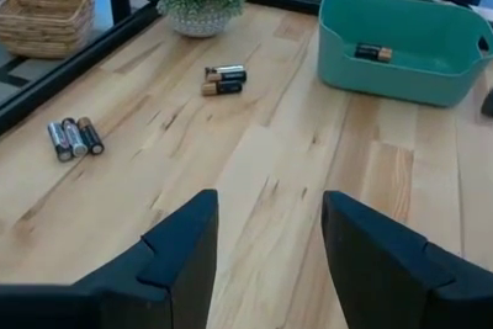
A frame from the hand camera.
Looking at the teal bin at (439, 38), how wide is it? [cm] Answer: Just about 18.4 centimeters.
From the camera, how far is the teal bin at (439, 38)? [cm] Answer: Maybe 55.0 centimeters.
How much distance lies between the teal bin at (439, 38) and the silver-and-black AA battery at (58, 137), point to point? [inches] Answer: About 19.8 inches, straight-line.
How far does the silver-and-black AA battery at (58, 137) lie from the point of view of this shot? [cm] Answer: About 39.1 centimeters.
